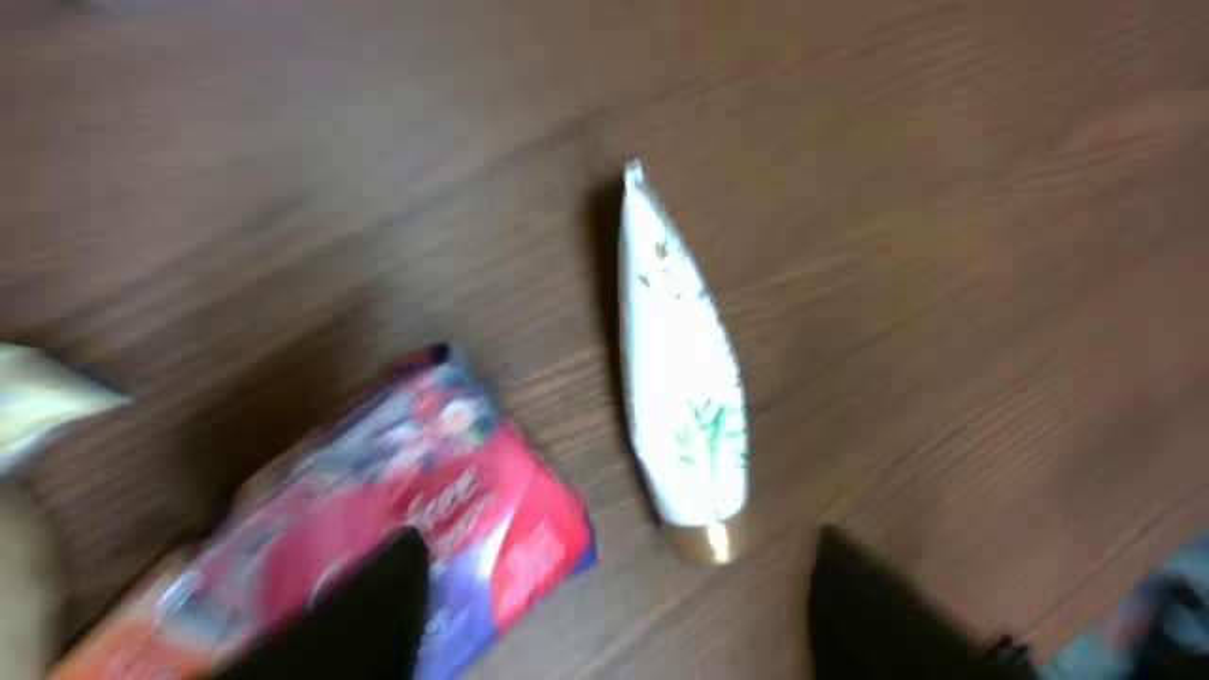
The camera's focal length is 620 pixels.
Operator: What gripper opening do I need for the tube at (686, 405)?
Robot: 0.057 metres
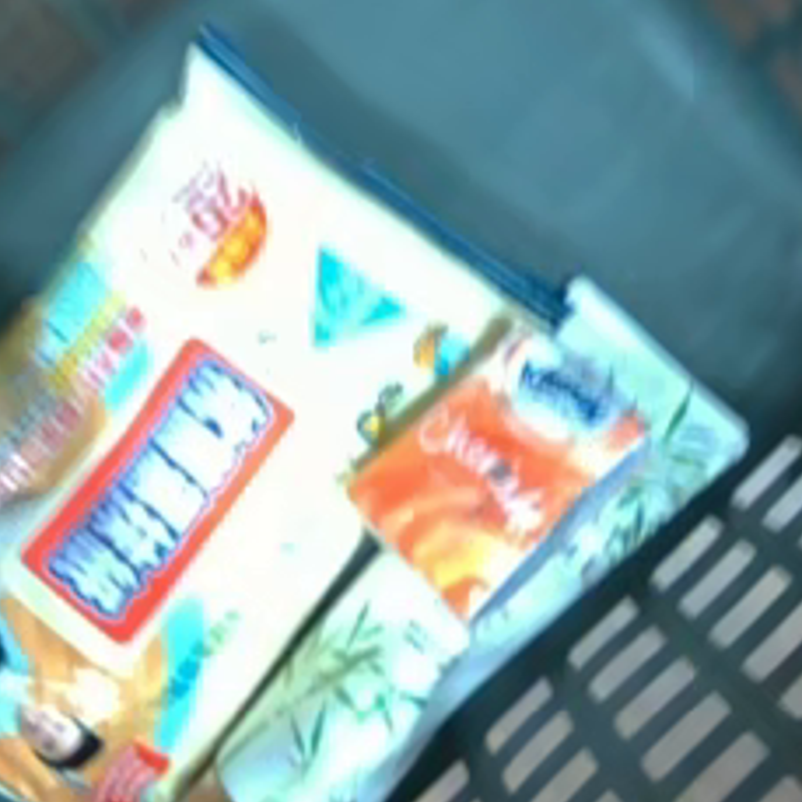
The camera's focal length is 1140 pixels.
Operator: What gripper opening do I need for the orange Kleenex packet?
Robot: 0.050 metres
